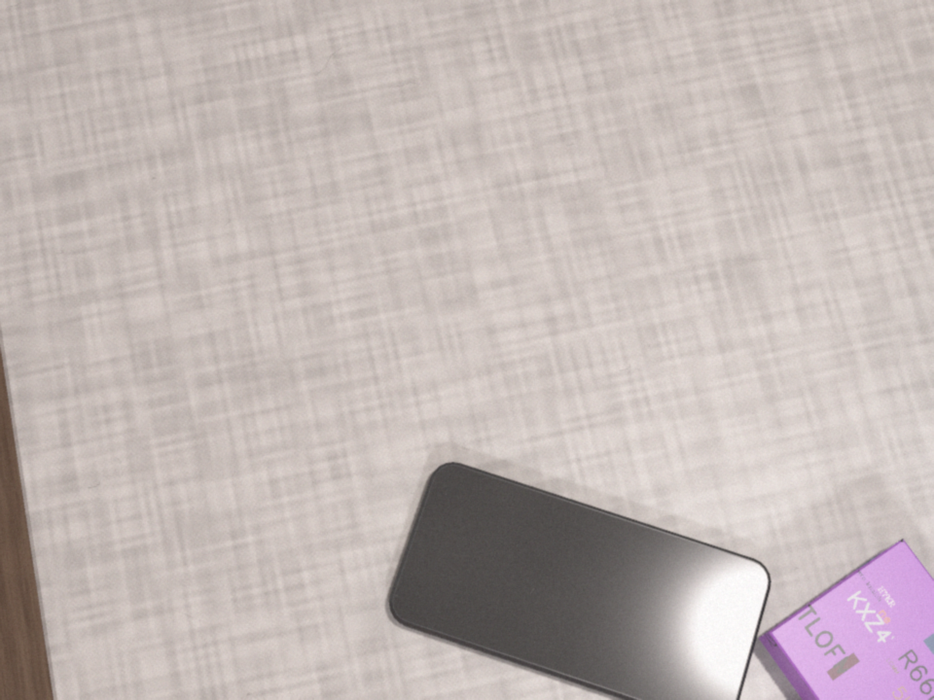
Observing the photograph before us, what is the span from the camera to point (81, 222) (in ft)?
2.29

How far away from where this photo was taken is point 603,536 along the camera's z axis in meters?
0.65

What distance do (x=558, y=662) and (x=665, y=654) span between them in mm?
44

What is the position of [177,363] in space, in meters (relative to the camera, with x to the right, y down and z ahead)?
(-0.127, 0.006, 0.680)

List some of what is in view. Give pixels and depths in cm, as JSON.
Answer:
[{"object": "phone", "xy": [578, 590], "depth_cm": 64.4}]

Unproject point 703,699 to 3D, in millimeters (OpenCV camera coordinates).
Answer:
(96, 142, 631)

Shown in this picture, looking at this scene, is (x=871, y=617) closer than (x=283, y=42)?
Yes

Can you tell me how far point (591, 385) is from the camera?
676 mm

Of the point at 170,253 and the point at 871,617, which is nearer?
the point at 871,617

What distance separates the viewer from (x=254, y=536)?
659mm

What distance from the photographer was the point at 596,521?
65.2 centimetres

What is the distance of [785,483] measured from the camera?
0.66 metres

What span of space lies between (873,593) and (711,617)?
6.6 centimetres

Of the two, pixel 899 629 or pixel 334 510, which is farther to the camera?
pixel 334 510

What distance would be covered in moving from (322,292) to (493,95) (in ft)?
0.40

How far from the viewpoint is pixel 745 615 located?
25.22 inches

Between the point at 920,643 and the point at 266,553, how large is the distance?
27.1 centimetres

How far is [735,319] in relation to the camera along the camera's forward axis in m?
0.68
